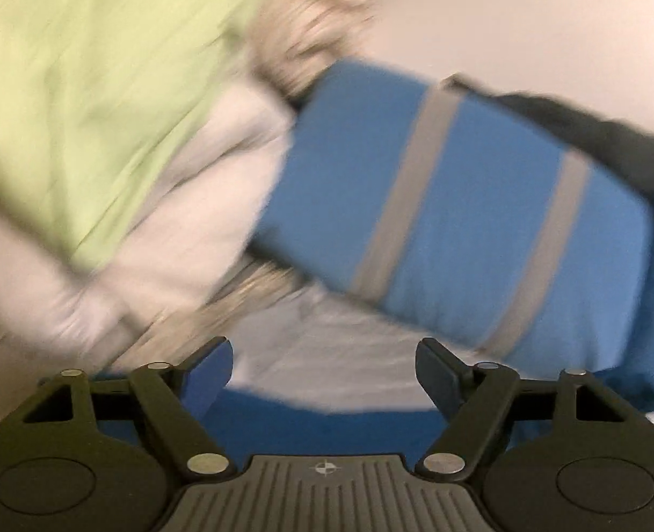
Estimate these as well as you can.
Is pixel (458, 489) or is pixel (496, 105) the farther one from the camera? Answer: Pixel (496, 105) is further.
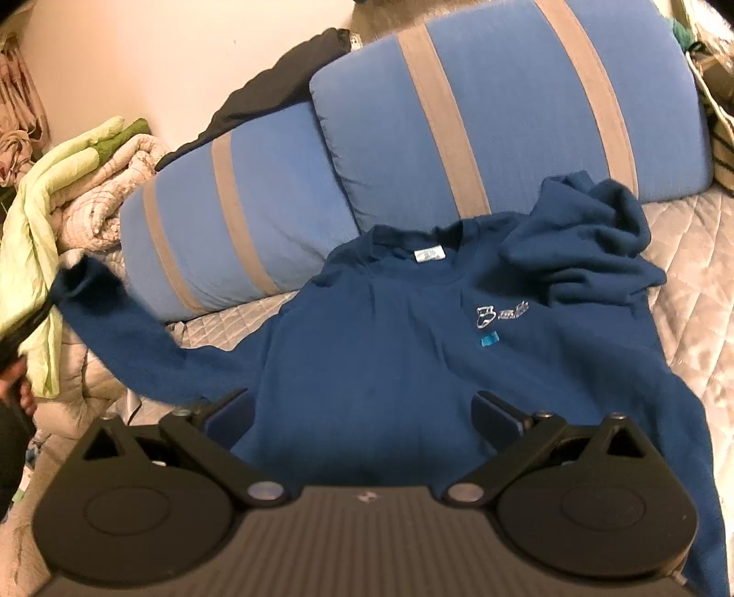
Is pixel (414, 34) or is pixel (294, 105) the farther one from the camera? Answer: Pixel (294, 105) is further.
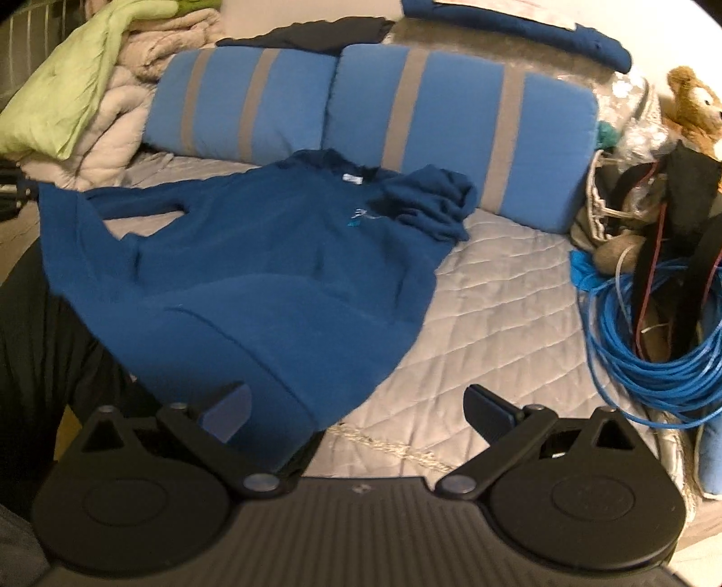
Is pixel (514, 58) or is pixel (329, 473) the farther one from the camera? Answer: Pixel (514, 58) is further.
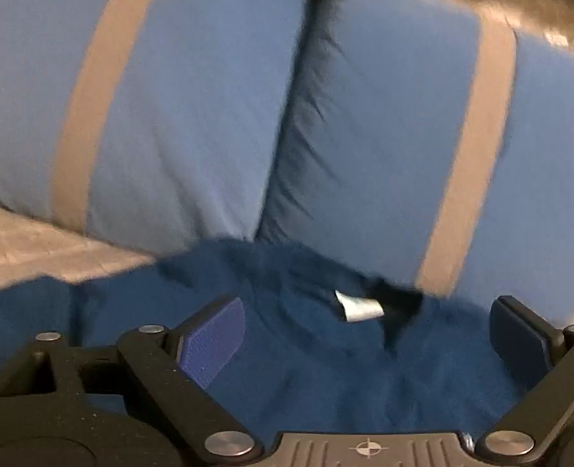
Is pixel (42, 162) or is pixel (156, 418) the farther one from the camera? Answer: Pixel (42, 162) is further.
